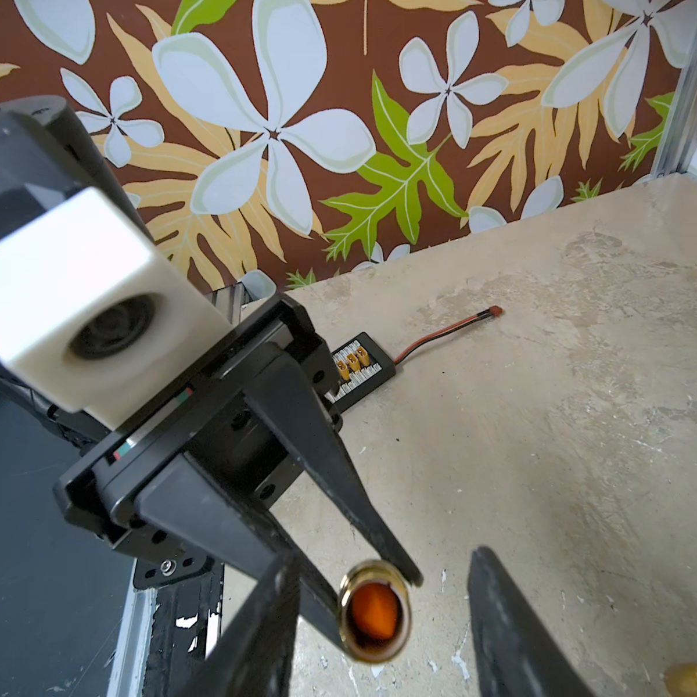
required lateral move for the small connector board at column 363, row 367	left
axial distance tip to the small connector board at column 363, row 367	33.6 centimeters
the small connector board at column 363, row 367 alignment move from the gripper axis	2.3 centimeters to the left / 13.6 centimeters down
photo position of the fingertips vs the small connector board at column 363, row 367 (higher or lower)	lower
